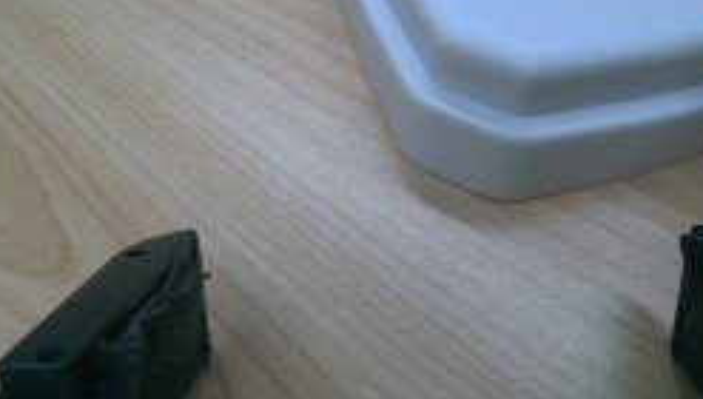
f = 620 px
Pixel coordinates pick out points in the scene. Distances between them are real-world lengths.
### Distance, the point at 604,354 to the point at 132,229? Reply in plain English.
~0.086 m

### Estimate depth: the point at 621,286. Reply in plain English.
Roughly 0.106 m from the viewpoint.

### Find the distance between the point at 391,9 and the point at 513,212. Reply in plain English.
Just about 0.044 m.

